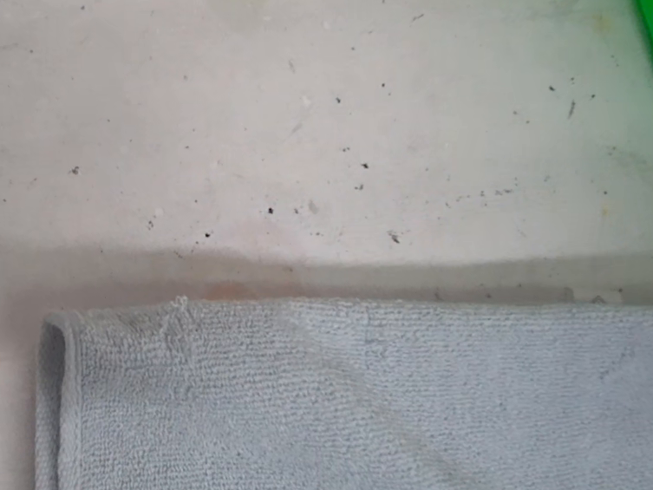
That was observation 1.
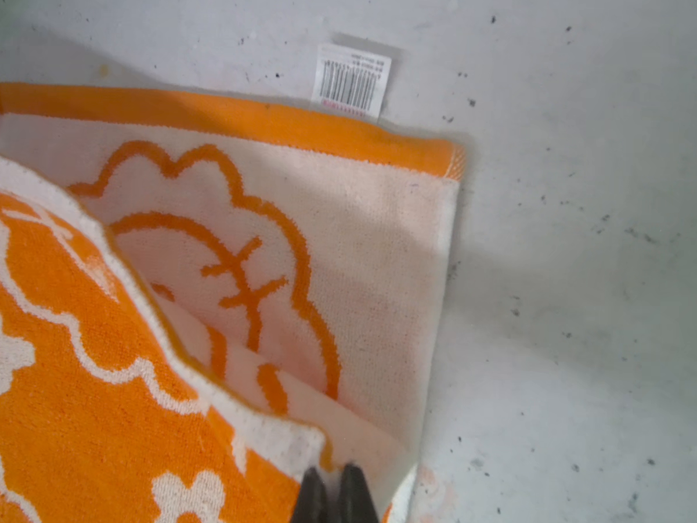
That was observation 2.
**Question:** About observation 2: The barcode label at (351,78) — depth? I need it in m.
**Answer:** 0.160

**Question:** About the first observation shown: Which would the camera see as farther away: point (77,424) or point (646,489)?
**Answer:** point (646,489)

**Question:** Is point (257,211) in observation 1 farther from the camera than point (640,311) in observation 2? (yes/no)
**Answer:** Yes.

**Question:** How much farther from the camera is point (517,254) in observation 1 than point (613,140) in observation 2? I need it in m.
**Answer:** 0.162

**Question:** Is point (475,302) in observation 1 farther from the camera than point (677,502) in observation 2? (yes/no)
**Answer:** Yes.

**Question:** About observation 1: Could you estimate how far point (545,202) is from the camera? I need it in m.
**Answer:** 0.323

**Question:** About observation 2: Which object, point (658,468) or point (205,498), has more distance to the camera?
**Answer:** point (205,498)

